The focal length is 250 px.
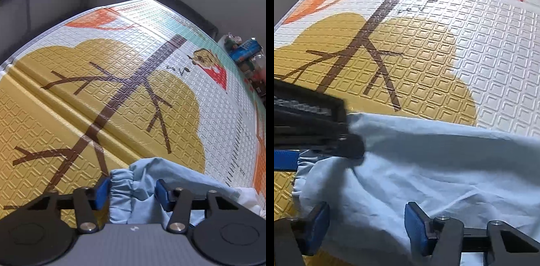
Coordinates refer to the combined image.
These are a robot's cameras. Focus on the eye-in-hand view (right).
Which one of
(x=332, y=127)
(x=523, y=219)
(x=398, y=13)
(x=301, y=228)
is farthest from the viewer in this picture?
(x=398, y=13)

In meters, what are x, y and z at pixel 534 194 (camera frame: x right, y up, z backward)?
(0.096, -0.043, -0.162)

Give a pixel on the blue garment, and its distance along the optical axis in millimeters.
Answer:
(452, 165), 179 millimeters

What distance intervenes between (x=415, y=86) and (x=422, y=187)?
0.343ft

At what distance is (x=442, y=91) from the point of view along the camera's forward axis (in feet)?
0.748

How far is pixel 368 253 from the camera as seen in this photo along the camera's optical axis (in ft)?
0.486

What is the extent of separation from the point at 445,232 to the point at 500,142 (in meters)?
0.109

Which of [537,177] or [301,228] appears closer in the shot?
[301,228]

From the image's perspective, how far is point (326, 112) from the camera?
0.104 meters

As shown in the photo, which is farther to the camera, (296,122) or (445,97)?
(445,97)

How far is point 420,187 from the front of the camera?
17.2 centimetres

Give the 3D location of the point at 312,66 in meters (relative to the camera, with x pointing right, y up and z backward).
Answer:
(-0.113, 0.084, -0.281)

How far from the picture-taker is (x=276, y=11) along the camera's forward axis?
108.9cm

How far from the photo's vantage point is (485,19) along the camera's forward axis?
0.274 m

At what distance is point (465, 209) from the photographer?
14.9 centimetres

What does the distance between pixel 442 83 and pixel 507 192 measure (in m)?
0.118

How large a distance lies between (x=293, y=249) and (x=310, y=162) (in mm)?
125

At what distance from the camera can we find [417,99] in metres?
0.228
